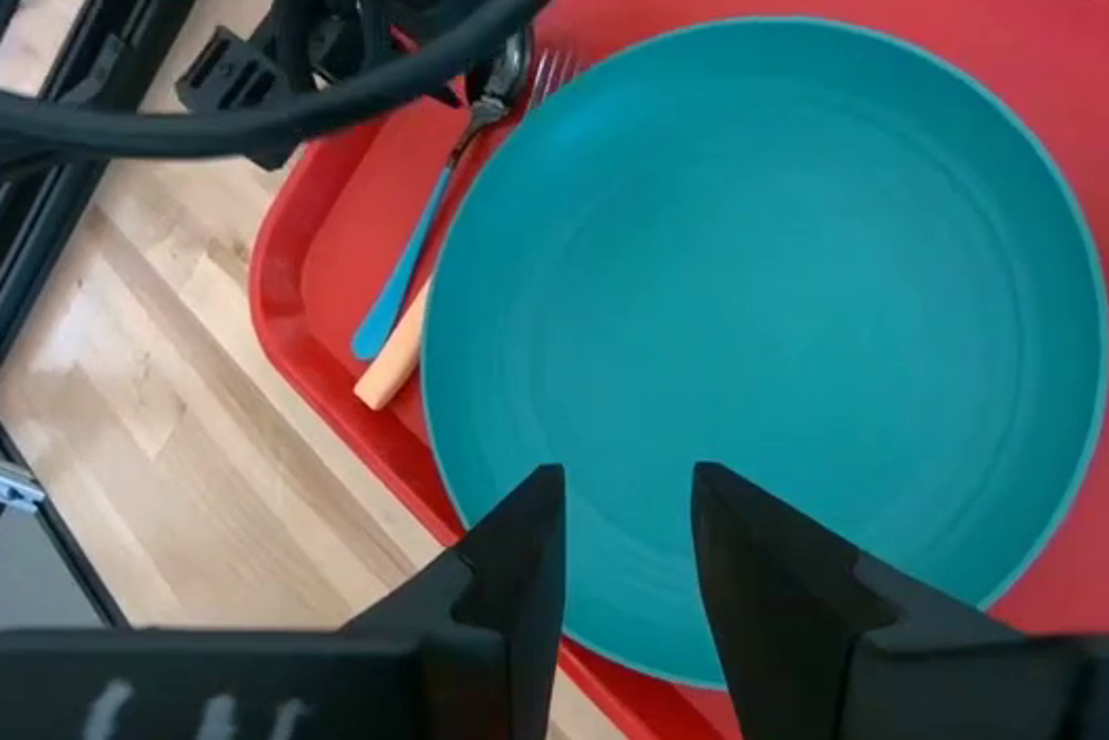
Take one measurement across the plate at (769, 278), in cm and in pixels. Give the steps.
True size ≈ 25.3 cm
Edge pixels: (433, 439), (1091, 240)
Apparent size = sqrt((1091 - 433)^2 + (439 - 240)^2) = 687 px
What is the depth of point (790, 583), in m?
0.069
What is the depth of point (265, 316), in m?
0.382
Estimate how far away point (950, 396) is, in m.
0.248
